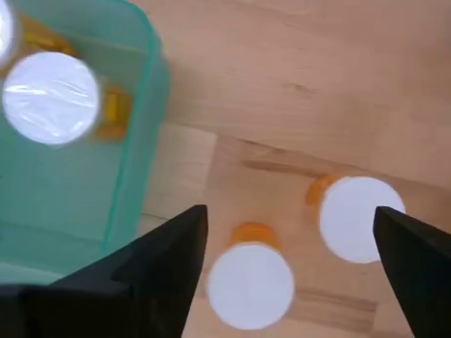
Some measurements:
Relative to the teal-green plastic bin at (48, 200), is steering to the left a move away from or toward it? Toward.
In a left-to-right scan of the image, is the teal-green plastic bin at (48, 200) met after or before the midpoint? Before.
